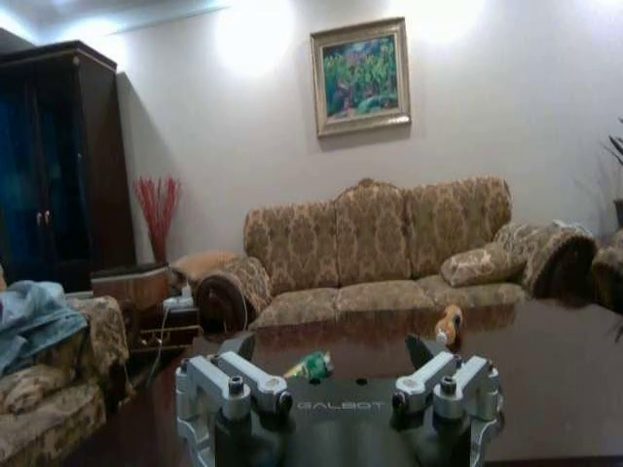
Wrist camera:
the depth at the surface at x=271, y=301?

229 centimeters.

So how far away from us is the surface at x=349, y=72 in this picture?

267 centimeters.

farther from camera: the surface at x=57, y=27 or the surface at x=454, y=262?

The surface at x=57, y=27.

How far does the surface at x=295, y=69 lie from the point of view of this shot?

273 centimeters.

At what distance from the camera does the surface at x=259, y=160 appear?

280 centimeters.

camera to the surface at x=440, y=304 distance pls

177 centimeters.

